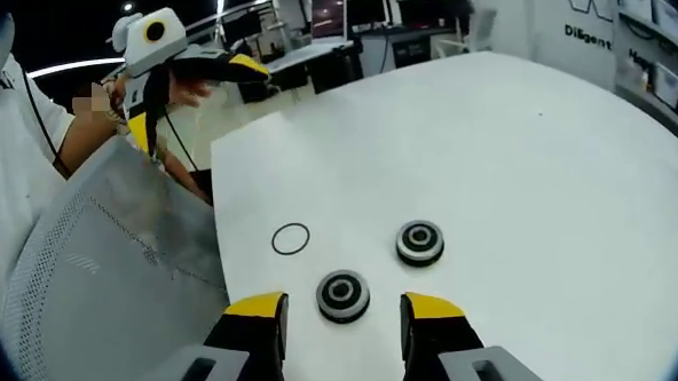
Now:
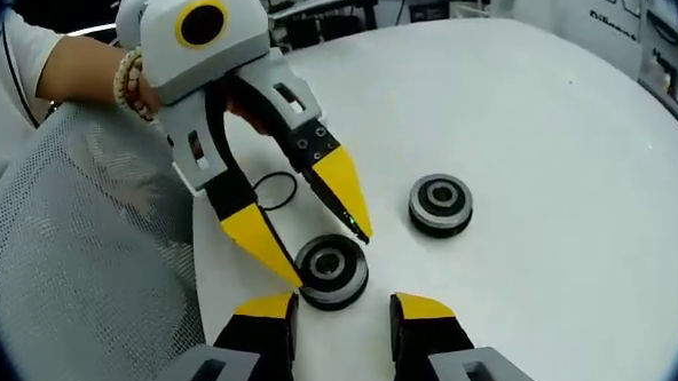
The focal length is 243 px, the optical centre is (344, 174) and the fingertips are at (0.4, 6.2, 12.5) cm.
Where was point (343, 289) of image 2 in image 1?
[352, 306]
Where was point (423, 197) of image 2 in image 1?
[405, 239]
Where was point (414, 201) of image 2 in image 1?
[399, 242]
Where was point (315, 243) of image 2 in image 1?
[331, 276]
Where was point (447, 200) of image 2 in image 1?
[423, 240]
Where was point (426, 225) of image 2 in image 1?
[409, 259]
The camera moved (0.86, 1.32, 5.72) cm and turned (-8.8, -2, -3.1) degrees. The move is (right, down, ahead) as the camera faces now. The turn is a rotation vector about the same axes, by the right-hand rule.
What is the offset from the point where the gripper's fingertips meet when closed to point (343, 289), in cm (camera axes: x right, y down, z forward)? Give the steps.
Match in image 1: (352, 306)
Lens distortion: too large to triangulate
Depth ≈ 11.5 cm
Right of the camera ≈ -0.1 cm
Down from the camera ≈ 5.9 cm
Offset = (right, down, depth) - fingertips = (-0.1, 5.9, 11.5) - (0.4, 6.2, 12.5) = (-0.5, -0.3, -1.0) cm
Between the fingers? yes
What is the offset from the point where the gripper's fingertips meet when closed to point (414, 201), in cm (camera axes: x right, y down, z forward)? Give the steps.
Match in image 1: (399, 242)
Lens distortion: too large to triangulate
Depth ≈ 14.7 cm
Right of the camera = (x - centre x) × depth / focal length = (414 - 344) × 14.7 / 243 = 4.2 cm
Down from the camera = (y - centre y) × depth / focal length = (201 - 174) × 14.7 / 243 = 1.6 cm
Offset = (right, down, depth) - fingertips = (4.2, 1.6, 14.7) - (0.4, 6.2, 12.5) = (3.8, -4.6, 2.2) cm
Between the fingers? no
